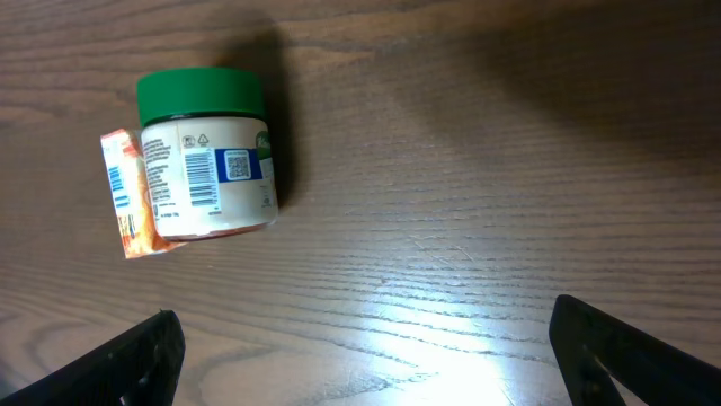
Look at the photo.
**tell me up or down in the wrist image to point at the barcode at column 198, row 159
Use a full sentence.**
In the wrist camera frame, the gripper points at the barcode at column 198, row 159 by going up.

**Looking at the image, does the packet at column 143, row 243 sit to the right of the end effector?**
no

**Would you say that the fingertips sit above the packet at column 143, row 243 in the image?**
No.

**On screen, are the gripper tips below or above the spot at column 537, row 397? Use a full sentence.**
The gripper tips appear above the spot at column 537, row 397 in the image.

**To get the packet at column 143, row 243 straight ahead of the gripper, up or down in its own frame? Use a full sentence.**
In the gripper's own frame, pointing straight at the packet at column 143, row 243 requires the gripper to move down.

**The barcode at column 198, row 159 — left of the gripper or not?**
yes

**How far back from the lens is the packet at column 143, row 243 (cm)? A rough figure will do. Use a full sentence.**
The range from the camera to the packet at column 143, row 243 is 21 cm.

